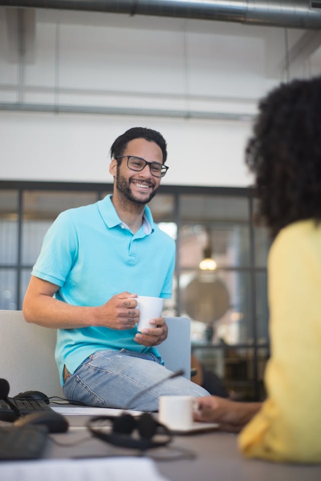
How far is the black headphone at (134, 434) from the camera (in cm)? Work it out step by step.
Opposite edges: (89, 431), (170, 432)
Actual span across the line of sight ≈ 13.5 cm
Span in pixels = √((170 − 89)² + (432 − 431)²) = 81 px
Focal length ≈ 540 px
Depth = focal length × actual span ÷ span in pixels = 540 × 13.5 ÷ 81 = 90.0 cm
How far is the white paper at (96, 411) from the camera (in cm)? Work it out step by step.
Opposite edges: (54, 410), (142, 412)
Actual span across the line of sight ≈ 23.4 cm
Span in pixels = √((142 − 54)² + (412 − 410)²) = 88 px
Depth = focal length × actual span ÷ span in pixels = 540 × 23.4 ÷ 88 = 143.6 cm
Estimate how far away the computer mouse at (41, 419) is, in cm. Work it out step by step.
Opposite edges: (17, 419), (68, 430)
Actual span across the line of sight ≈ 9.7 cm
Span in pixels = √((68 − 17)² + (430 − 419)²) = 52 px
Depth = focal length × actual span ÷ span in pixels = 540 × 9.7 ÷ 52 = 100.7 cm
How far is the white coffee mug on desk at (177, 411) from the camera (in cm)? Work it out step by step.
Opposite edges: (175, 395), (175, 430)
Actual span across the line of sight ≈ 6.6 cm
Span in pixels = 430 − 395 = 35 px
Depth = focal length × actual span ÷ span in pixels = 540 × 6.6 ÷ 35 = 101.8 cm
